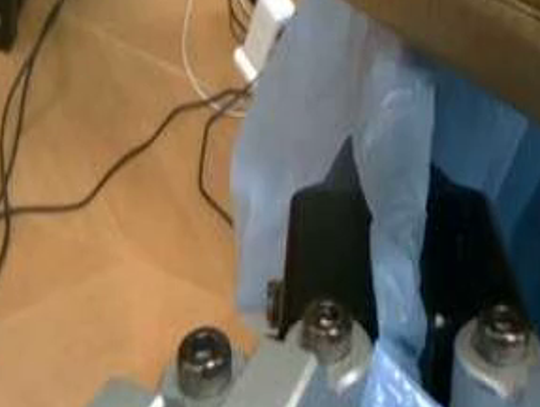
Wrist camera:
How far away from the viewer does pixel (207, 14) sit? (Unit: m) 1.515 meters or so.
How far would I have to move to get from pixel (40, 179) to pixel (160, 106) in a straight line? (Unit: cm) About 28.3 centimeters.
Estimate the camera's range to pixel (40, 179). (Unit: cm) 114.6 centimeters from the camera.
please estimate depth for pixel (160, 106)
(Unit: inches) About 52.1 inches.
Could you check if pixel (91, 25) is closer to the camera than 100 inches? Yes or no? Yes
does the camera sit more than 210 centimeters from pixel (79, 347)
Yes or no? No
